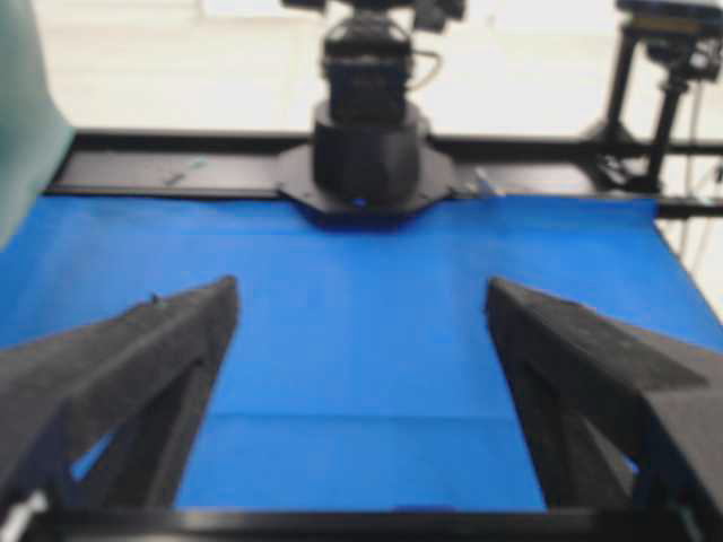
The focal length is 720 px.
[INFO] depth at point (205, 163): 0.89 metres.
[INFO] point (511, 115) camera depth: 2.73 metres.
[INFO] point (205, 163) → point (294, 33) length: 2.92 metres.
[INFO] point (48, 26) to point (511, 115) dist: 2.46 metres.
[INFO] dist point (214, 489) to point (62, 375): 0.40 metres.
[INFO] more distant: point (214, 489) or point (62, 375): Point (214, 489).
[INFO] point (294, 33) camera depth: 3.62 metres.
